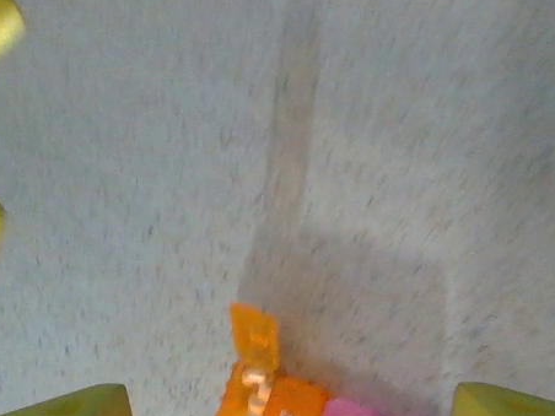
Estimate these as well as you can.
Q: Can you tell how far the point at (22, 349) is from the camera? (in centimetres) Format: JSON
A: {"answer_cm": 35.9}
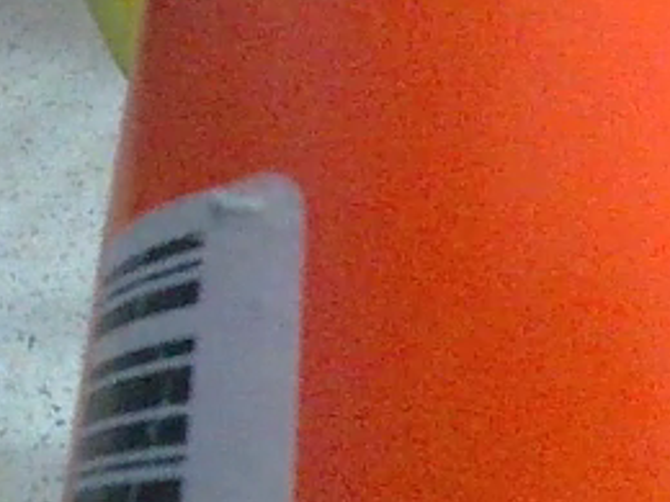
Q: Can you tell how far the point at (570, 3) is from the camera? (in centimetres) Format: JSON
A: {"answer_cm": 4.5}
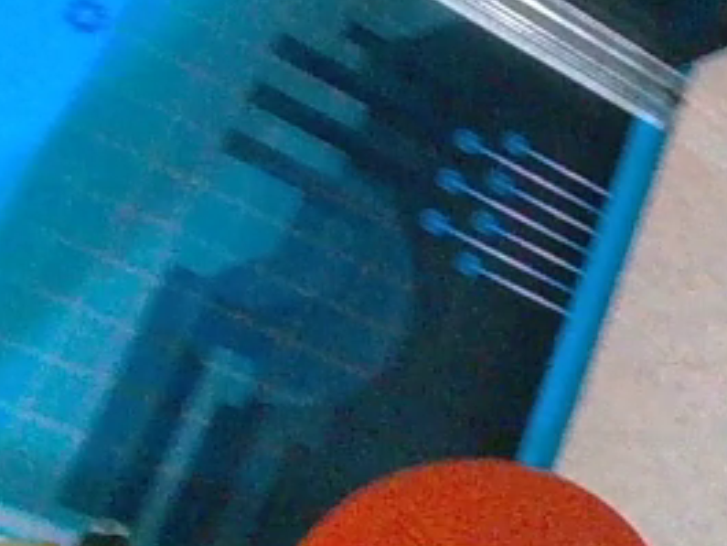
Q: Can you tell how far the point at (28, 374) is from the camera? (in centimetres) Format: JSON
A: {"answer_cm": 74.8}
